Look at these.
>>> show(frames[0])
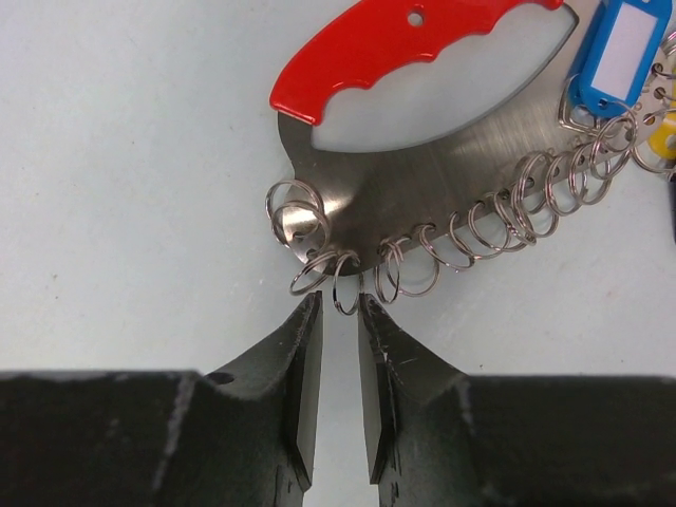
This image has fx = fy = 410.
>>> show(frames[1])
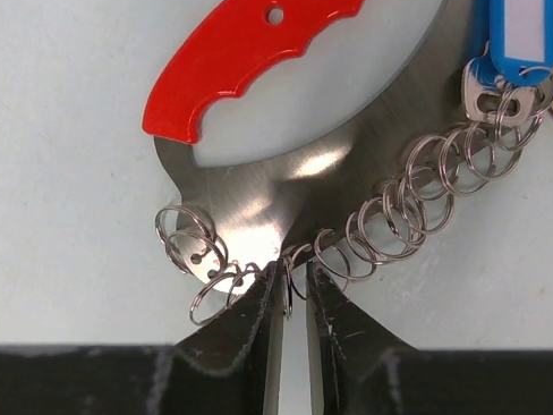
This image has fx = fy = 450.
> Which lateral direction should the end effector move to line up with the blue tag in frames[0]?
Right
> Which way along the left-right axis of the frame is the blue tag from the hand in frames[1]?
Right
